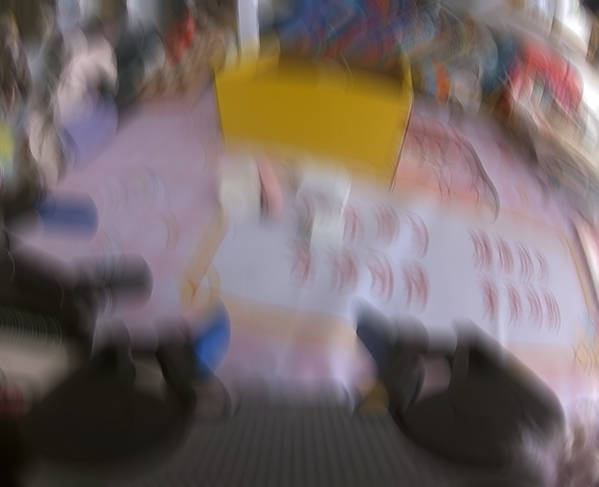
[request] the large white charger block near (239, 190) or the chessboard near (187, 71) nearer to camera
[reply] the large white charger block
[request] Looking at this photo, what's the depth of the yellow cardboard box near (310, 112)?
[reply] ~301mm
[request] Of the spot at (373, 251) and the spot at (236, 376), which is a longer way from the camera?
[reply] the spot at (373, 251)
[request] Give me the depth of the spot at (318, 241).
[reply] ~260mm
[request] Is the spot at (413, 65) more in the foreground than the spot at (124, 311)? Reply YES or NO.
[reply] NO
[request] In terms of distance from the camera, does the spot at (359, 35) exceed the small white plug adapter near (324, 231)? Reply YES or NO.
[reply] YES
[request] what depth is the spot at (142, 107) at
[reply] ~500mm
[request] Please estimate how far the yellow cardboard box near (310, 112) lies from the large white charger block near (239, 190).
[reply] ~128mm
